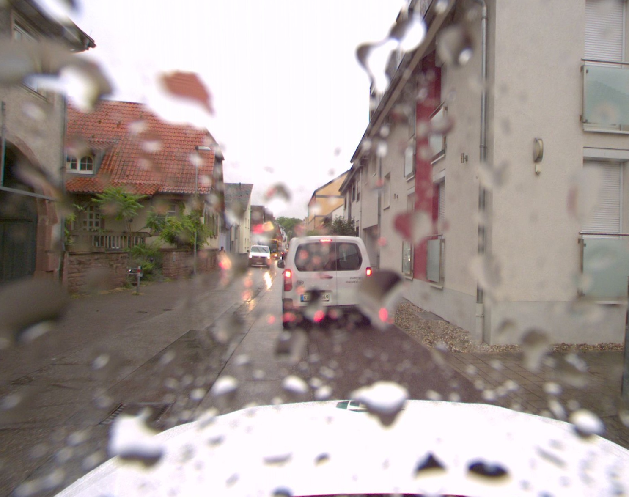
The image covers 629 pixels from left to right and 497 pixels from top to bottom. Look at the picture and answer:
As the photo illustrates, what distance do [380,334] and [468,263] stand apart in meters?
2.09

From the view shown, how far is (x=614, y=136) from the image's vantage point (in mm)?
6354

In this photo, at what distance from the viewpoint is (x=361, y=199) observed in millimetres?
22735

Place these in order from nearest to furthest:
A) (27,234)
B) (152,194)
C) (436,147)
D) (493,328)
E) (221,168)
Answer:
(493,328) < (436,147) < (27,234) < (152,194) < (221,168)

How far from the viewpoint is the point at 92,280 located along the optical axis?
1352 centimetres

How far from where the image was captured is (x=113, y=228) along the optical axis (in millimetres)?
21858

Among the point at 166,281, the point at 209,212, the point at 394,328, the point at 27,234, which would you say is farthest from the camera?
the point at 209,212

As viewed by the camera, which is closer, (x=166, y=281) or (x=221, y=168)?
(x=166, y=281)

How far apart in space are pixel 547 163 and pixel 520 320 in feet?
8.56

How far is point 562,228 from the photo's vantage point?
6.38 metres

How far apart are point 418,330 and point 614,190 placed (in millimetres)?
4234

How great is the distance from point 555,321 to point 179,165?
835 inches

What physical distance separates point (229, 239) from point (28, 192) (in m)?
34.9

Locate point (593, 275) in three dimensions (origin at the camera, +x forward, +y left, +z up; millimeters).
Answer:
(6345, -4691, -447)

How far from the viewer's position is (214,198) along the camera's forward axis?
26931 mm

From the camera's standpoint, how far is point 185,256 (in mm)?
20241

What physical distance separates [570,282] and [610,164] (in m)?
2.17

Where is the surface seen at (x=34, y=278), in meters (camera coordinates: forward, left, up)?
(11.33, 6.93, -0.75)

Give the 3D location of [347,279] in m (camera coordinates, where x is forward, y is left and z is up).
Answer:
(7.77, -0.68, -0.58)

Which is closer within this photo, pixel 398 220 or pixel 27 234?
pixel 27 234

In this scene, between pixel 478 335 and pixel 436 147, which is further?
pixel 436 147

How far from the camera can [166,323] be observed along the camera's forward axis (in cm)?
853

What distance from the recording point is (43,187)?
1131 centimetres
